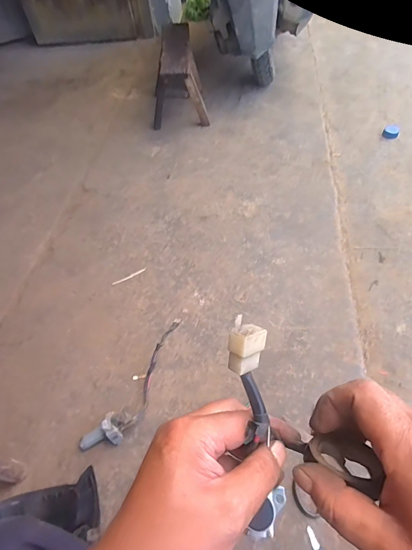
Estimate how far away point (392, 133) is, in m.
1.415
